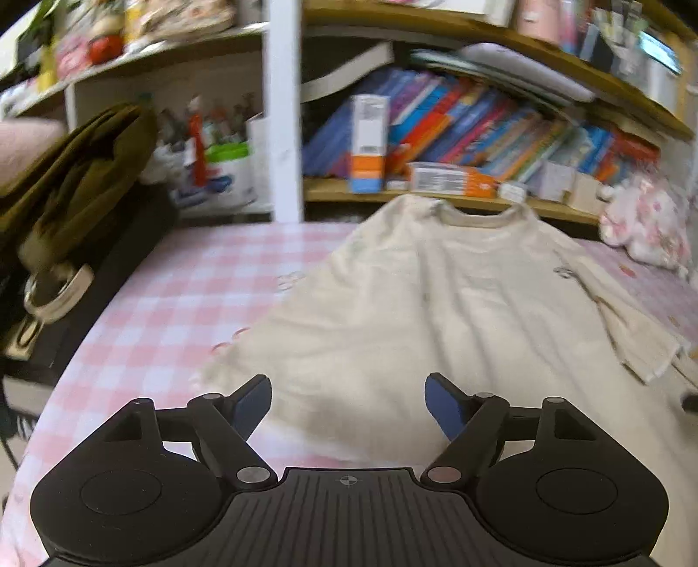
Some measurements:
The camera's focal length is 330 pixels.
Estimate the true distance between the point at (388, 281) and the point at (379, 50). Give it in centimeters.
It comes to 33.5 cm.
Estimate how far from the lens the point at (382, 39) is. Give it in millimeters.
That's 394 mm.
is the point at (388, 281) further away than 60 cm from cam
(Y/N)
N
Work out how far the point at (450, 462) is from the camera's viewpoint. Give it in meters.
Its depth is about 0.064 m.
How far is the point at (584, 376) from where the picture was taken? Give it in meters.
Somewhere near 0.227 m.
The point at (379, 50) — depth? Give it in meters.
Approximately 0.360 m.
